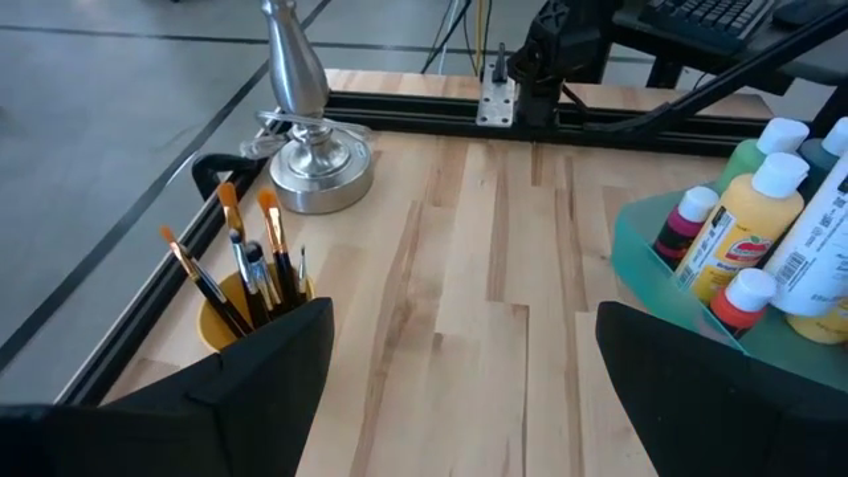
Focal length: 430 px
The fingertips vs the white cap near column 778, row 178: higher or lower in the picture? Lower
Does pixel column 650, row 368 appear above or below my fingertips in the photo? Below
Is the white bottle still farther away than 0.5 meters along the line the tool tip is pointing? No
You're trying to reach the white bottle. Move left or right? Right
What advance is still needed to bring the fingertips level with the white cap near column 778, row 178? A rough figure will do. ~0.21 meters
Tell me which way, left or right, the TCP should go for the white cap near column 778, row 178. Right
